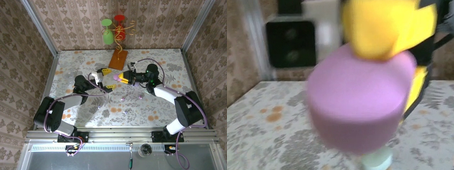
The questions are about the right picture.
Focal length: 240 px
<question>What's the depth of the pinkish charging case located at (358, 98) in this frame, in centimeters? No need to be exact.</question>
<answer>9 cm.</answer>
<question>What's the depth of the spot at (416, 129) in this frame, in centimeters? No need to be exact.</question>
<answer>50 cm.</answer>
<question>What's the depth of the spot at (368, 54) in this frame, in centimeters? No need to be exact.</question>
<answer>10 cm.</answer>
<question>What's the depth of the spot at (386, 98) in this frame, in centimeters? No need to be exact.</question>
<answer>9 cm.</answer>
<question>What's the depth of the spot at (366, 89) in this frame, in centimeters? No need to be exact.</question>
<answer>9 cm.</answer>
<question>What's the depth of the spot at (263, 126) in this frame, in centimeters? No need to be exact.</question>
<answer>58 cm.</answer>
